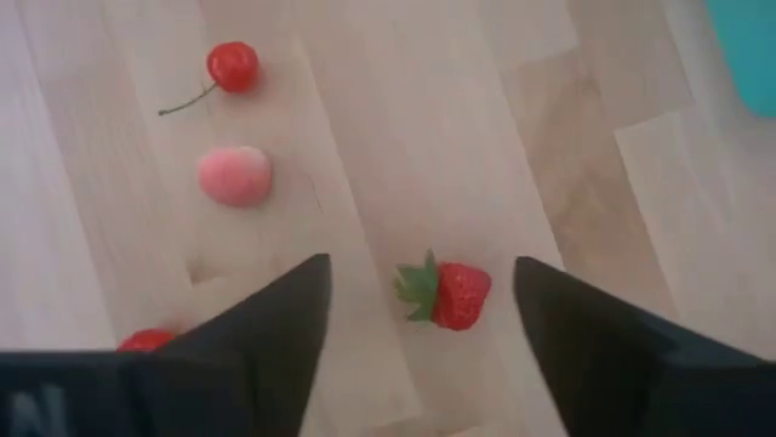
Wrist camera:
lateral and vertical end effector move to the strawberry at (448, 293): 0.6 in right; 1.6 in down
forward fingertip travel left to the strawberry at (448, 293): 2.5 in
